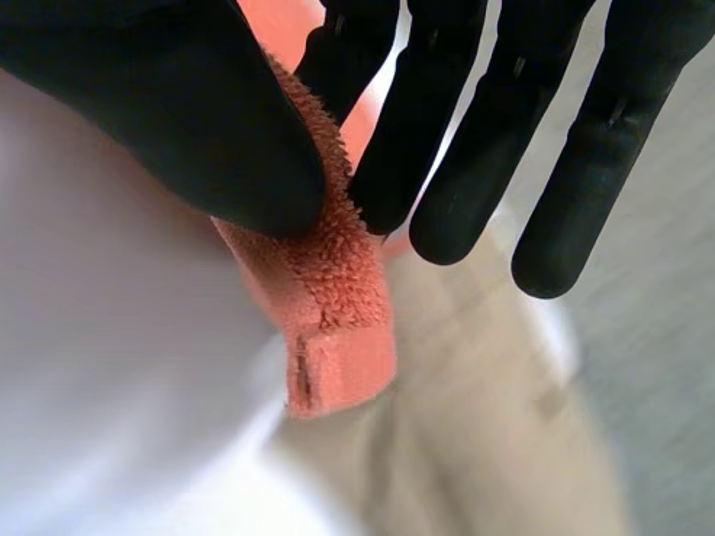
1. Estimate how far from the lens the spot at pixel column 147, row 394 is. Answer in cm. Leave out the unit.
21.4
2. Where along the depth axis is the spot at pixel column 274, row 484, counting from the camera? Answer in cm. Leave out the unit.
24.1
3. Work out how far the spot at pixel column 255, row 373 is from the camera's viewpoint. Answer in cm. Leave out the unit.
25.8
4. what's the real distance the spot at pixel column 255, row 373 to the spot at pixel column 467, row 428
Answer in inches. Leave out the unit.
3.8
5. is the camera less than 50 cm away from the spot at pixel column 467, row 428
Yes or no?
Yes.
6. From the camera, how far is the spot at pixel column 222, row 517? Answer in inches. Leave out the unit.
8.5
